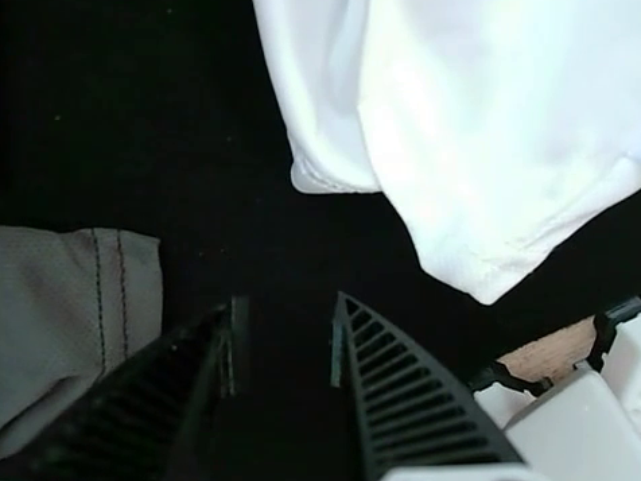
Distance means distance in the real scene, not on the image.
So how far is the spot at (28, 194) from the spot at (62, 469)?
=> About 4.9 inches apart.
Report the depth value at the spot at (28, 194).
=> 7.2 inches, roughly.
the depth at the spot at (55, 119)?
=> Maybe 6.8 inches.
